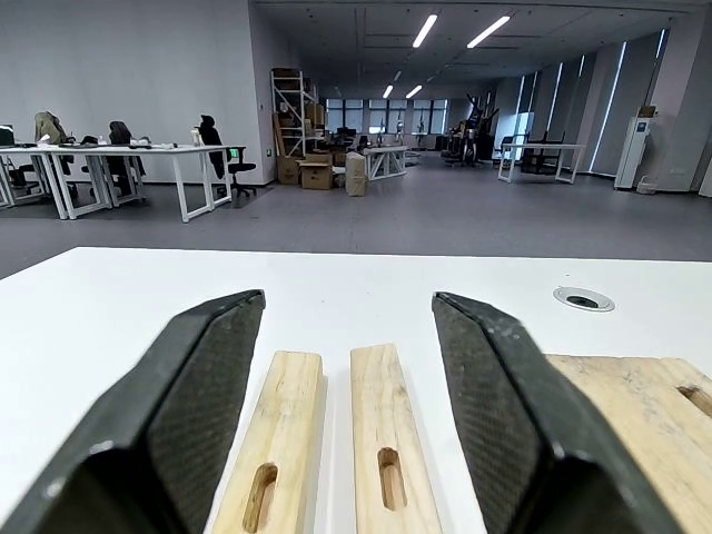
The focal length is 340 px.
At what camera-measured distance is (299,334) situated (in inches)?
12.10

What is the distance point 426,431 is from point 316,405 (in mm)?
71

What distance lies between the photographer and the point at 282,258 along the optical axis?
0.477m

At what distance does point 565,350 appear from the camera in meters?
0.294

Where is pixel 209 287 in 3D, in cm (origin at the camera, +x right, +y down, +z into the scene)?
(-17.0, 0.4, 39.2)

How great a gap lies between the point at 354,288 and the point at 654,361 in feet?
0.885

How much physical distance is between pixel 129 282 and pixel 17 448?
23.9cm

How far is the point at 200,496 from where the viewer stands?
62 millimetres

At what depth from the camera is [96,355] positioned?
27.6cm

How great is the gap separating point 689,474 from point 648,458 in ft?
0.055

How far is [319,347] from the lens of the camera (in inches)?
11.38

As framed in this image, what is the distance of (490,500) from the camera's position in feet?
0.208

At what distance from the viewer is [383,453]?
17.4 centimetres

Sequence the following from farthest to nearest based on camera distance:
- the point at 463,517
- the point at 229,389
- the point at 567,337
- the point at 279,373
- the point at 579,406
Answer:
the point at 567,337, the point at 279,373, the point at 463,517, the point at 229,389, the point at 579,406

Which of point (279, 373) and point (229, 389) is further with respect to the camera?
point (279, 373)

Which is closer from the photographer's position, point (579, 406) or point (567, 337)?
point (579, 406)

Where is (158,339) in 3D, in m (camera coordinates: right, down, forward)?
(-0.038, 0.011, 0.066)

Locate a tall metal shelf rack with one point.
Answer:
(292,106)
